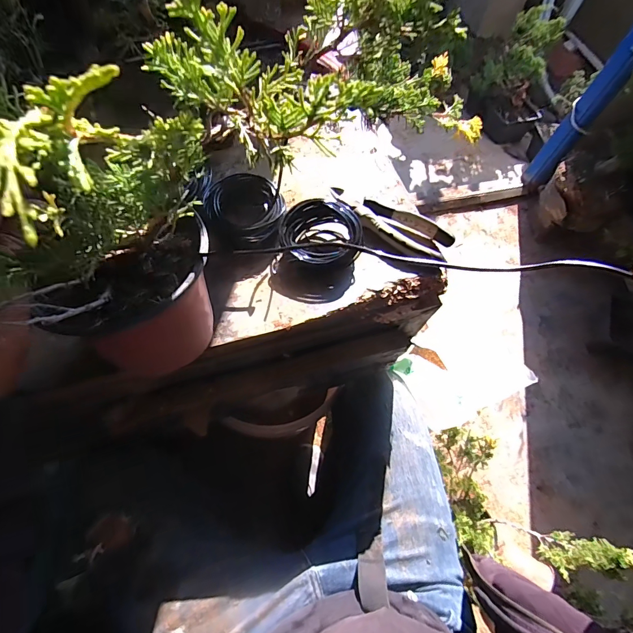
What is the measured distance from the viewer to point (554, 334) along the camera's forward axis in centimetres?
111.2

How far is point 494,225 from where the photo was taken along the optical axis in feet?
4.22

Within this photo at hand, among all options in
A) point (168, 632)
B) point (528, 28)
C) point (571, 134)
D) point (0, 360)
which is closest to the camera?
point (0, 360)

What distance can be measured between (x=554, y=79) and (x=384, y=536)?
227.4 centimetres

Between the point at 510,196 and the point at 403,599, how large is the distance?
4.406ft

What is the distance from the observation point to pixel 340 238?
0.44 meters

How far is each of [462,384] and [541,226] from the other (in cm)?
63.0

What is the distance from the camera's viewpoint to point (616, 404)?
1017 millimetres

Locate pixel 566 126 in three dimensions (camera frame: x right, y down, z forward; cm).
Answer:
(81.0, -61.5, 120.5)

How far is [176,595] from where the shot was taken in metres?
0.41

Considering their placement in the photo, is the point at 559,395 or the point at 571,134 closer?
the point at 559,395

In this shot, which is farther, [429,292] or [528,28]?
[528,28]

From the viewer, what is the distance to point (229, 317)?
0.38 meters

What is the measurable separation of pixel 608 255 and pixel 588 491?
69.8cm

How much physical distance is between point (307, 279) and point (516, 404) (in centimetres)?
86.5

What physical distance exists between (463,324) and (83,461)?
1007 mm

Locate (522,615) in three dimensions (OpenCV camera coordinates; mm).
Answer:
(175, 254, 316)

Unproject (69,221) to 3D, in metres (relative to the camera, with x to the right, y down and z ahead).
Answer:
(-0.081, -0.031, 0.122)

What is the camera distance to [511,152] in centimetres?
152.9

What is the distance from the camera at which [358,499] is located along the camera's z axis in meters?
0.51

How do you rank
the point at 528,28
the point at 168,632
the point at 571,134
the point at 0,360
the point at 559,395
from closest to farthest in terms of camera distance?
1. the point at 0,360
2. the point at 168,632
3. the point at 559,395
4. the point at 571,134
5. the point at 528,28

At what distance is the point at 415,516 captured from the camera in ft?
1.60

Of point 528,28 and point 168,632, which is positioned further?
point 528,28
